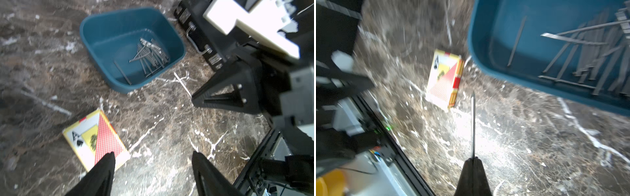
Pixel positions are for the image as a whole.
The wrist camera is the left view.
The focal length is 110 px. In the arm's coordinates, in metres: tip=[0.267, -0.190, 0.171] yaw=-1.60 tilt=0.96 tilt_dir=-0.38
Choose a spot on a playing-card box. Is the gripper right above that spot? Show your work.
Playing-card box: pixel (95, 137)
Where the gripper would land: (122, 151)
Offset right in the picture ≈ -0.051 m
Offset up in the picture ≈ 0.023 m
Picture right, in the arm's axes = (cos(yaw), sin(yaw)) = (cos(-1.60), sin(-1.60)) = (-0.029, -1.000)
Picture up, in the arm's axes = (-sin(yaw), cos(yaw)) = (1.000, -0.029)
Move = offset right * picture right + offset up * picture up = -0.051 * (-0.029, -1.000) + 0.023 * (1.000, -0.029) = (0.024, 0.050) m
New position = tip + move = (0.267, -0.190) + (0.024, 0.050) = (0.291, -0.140) m
Length of the move = sqrt(0.024^2 + 0.050^2) = 0.055 m
Lined up (within 0.02 m)? 0.055 >= 0.02, so no
